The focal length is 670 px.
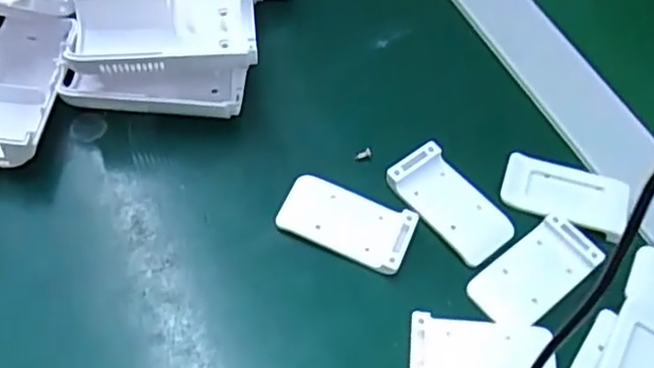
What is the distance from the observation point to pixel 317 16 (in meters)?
0.358

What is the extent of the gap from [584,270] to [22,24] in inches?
10.79

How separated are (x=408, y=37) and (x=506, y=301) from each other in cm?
15.1

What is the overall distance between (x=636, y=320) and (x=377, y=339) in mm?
104

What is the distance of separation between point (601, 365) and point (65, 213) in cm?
22.3

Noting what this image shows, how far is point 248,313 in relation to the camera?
0.263 meters

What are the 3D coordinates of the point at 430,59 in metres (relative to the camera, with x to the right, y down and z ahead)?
(0.053, -0.064, 0.345)

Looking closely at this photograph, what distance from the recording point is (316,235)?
280mm

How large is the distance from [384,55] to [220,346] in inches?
6.69

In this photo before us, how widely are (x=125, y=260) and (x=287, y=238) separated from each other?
0.066 meters

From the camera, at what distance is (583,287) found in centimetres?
27.7

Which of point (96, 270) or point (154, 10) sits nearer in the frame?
point (96, 270)

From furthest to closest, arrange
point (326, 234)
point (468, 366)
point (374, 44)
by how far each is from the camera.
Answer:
point (374, 44) → point (326, 234) → point (468, 366)

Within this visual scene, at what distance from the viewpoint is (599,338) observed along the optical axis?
26.2 cm

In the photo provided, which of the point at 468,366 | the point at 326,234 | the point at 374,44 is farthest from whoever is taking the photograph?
the point at 374,44

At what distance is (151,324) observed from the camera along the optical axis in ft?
0.844

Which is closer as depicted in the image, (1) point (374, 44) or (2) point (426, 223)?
(2) point (426, 223)

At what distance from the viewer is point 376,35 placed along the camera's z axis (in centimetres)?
34.7

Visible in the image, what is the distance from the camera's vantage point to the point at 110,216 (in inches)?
11.01

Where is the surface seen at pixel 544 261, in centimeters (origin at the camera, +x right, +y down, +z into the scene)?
(9.1, 3.2, 28.0)

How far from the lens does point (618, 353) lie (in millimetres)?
257

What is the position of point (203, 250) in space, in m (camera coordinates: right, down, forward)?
(-0.051, 0.027, 0.274)
